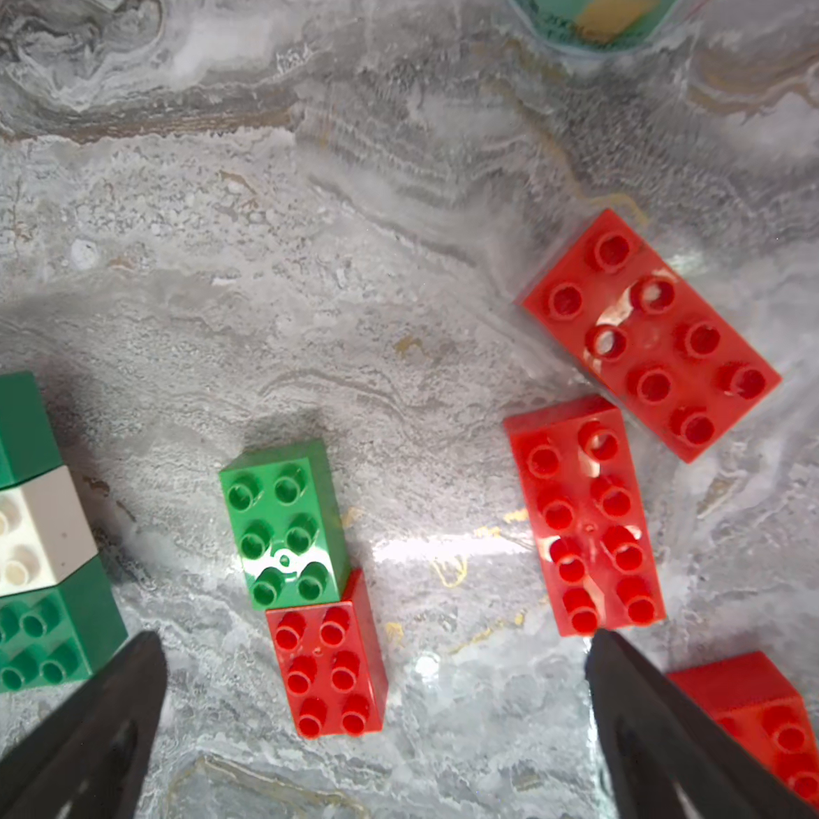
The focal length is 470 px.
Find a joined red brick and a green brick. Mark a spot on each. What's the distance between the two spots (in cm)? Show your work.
Joined red brick: at (327, 662), depth ≈ 16.3 cm
Green brick: at (284, 524), depth ≈ 15.4 cm
Gap in the image plane ≈ 4.9 cm
Depth gap = 16.3 - 15.4 = 0.9 cm
Total distance = √(gap in the image plane² + depth gap²) = √(4.9² + 0.9²) = 5.0 cm
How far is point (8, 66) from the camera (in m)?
0.160
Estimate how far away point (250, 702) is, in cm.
19.4
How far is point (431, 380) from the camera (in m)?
0.158
